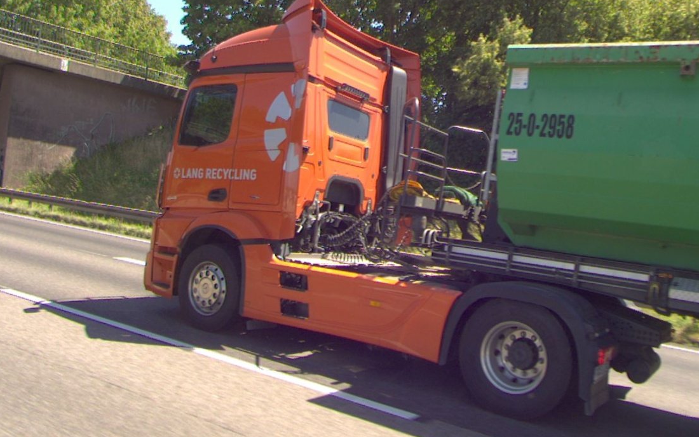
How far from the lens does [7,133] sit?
28.5 meters

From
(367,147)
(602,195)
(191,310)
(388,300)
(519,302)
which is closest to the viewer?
(602,195)

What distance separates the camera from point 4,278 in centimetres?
956

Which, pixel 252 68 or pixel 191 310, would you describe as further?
pixel 191 310

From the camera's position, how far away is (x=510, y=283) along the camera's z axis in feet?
20.4

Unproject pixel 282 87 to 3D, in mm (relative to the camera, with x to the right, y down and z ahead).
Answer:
(-740, -1419, 7161)

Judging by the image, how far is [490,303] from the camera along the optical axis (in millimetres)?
5367

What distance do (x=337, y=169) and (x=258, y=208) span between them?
3.79 feet

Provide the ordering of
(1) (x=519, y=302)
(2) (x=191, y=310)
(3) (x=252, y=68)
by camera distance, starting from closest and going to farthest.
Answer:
(1) (x=519, y=302), (3) (x=252, y=68), (2) (x=191, y=310)

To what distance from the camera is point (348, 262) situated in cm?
686

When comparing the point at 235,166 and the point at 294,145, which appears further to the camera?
the point at 235,166

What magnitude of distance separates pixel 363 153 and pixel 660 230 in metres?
2.84

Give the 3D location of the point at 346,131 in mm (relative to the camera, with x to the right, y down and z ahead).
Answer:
(-20, -862, 6519)

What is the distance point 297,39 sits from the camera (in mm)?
7117

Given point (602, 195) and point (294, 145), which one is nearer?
point (602, 195)

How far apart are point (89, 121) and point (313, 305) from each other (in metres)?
27.7

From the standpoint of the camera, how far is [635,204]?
4935mm

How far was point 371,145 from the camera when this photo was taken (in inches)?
268

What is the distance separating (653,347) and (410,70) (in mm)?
4273

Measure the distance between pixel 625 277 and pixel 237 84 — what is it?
4.97 m

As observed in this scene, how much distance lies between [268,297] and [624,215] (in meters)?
3.74

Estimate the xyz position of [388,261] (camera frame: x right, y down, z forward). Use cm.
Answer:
(44, 46, 694)

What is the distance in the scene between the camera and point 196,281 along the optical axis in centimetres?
758
